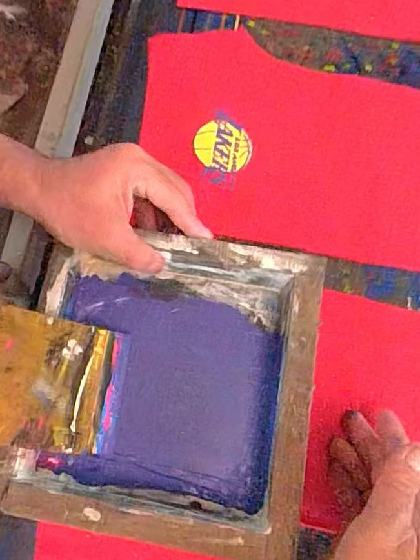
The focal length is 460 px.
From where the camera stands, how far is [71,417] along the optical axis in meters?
0.36

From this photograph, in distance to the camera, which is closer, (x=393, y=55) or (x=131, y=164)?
(x=131, y=164)

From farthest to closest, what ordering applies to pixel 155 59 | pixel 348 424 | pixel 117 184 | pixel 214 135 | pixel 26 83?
pixel 26 83
pixel 155 59
pixel 214 135
pixel 348 424
pixel 117 184

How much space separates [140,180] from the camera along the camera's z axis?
359 mm

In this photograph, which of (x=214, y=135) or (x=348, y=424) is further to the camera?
(x=214, y=135)

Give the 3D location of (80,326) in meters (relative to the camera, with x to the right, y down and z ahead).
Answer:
(-0.107, 0.038, 0.373)

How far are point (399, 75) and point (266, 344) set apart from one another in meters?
0.33

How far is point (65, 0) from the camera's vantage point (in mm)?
1734

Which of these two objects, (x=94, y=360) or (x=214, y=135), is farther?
(x=214, y=135)

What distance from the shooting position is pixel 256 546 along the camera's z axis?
31.4 cm

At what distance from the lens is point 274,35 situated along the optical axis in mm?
515

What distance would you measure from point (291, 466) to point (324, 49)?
431 mm

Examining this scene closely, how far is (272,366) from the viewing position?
0.41 meters

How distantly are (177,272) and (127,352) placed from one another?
0.287ft

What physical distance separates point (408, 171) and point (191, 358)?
29.4 cm

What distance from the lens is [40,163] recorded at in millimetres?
351

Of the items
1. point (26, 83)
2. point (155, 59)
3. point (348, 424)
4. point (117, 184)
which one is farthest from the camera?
point (26, 83)

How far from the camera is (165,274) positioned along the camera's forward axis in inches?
16.90

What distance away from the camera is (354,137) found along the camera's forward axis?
1.675 ft

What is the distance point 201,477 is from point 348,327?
186mm

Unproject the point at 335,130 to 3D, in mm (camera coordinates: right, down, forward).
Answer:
(136, -163, 518)

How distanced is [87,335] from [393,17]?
2.034 feet

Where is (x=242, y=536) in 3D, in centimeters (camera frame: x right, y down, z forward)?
(2.3, 18.3, 31.8)
